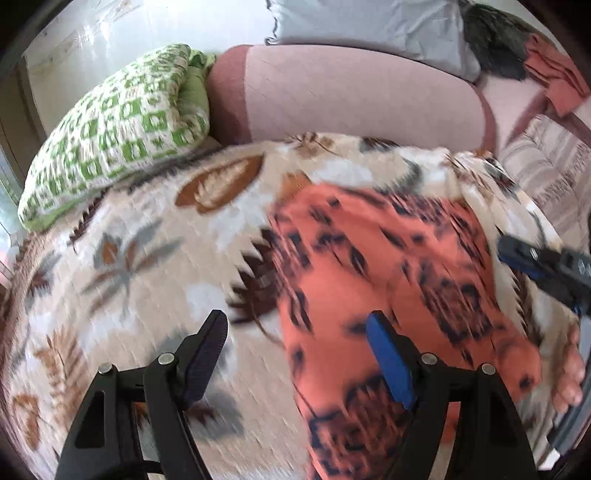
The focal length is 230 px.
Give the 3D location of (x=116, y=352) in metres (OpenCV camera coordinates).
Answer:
(-0.195, 0.110, 0.170)

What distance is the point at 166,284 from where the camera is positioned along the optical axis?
0.226m

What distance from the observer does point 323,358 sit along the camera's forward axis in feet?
0.453

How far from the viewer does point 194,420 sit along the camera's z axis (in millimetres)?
144

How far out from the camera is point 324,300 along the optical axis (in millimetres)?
161

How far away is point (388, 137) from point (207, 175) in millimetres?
393

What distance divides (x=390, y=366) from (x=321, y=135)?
17.42 inches

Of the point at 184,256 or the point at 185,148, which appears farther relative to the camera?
the point at 185,148

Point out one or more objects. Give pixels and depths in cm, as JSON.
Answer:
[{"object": "leaf blanket", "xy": [140, 236], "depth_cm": 26.6}, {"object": "orange flowered cloth", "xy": [388, 280], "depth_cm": 17.2}]

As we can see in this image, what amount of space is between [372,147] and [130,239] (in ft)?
1.501

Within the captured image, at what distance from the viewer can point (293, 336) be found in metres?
0.153

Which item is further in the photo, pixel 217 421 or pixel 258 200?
pixel 258 200

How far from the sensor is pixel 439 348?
0.455 feet

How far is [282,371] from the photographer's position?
0.179 m

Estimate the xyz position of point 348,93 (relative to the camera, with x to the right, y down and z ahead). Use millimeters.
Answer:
(113, -332, 382)

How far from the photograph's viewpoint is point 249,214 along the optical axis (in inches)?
11.34

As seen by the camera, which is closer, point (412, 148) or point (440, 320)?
point (440, 320)

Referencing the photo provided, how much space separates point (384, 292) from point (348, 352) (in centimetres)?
5.7
